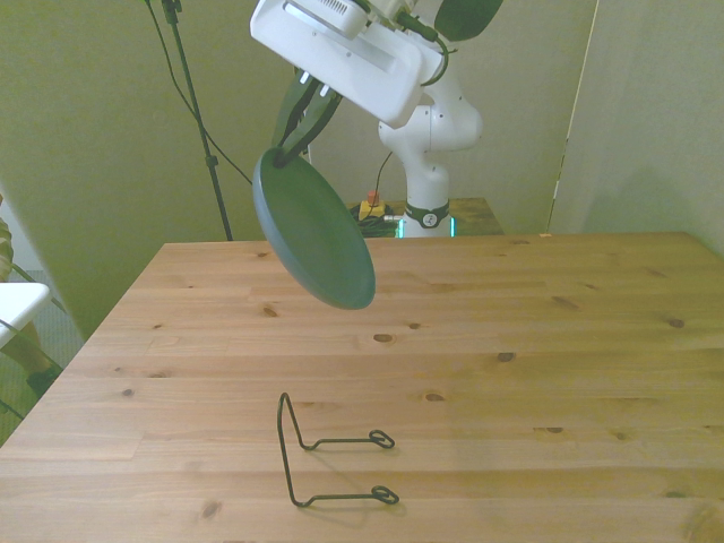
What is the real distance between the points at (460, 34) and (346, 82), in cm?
17.4
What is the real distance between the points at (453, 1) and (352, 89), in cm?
16.6
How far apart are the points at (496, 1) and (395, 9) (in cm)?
14.5
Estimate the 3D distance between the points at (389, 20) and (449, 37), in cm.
13.0
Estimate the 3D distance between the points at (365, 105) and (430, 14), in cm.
16.9
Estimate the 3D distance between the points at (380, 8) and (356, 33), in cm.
3.2
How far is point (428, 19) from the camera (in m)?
0.513
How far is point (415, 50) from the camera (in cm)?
40.8
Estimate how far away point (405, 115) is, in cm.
43.5
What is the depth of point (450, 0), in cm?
48.0
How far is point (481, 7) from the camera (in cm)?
48.1
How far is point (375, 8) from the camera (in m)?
0.406
